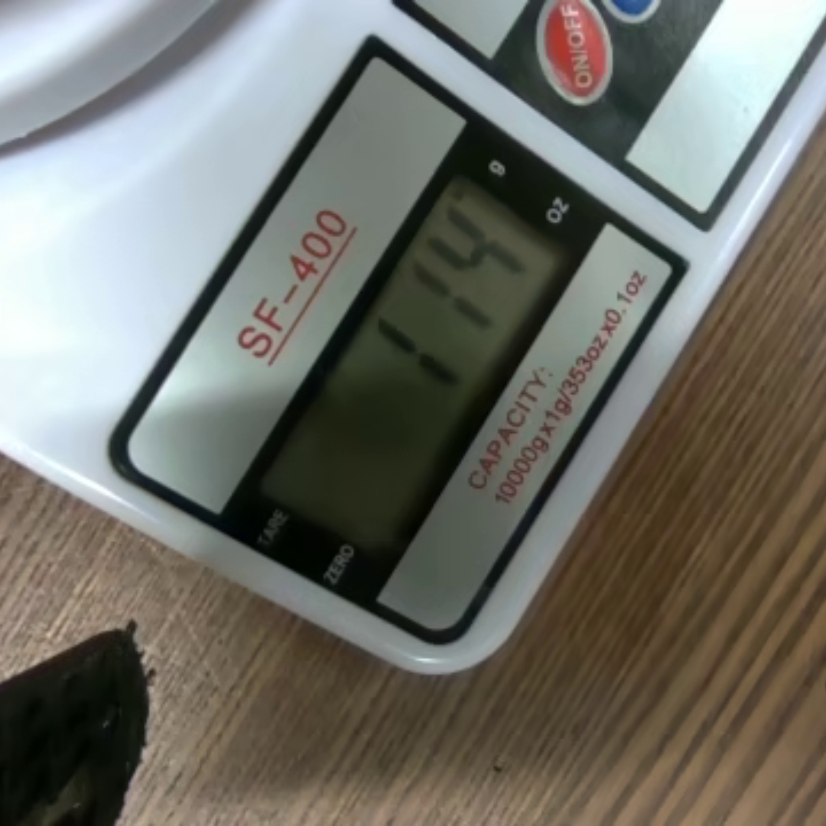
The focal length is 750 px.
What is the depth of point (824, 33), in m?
0.112
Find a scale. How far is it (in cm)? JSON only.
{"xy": [306, 299], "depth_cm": 10.1}
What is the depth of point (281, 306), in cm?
10.0
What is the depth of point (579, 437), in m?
0.110
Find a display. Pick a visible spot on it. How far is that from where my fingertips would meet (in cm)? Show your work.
Where the fingertips would meet: pixel (502, 678), depth ~ 9.5 cm
Display: pixel (427, 356), depth ~ 10.5 cm
Ahead = object depth - fingertip depth = 10.5 - 9.5 = 1.0 cm
Right of the fingertips ~ -1.1 cm
Down from the fingertips ~ -4.2 cm
Straight-line distance = sqrt(ahead**2 + right**2 + down**2) = sqrt(1.0**2 + (-1.1)**2 + (-4.2)**2) = 4.5 cm
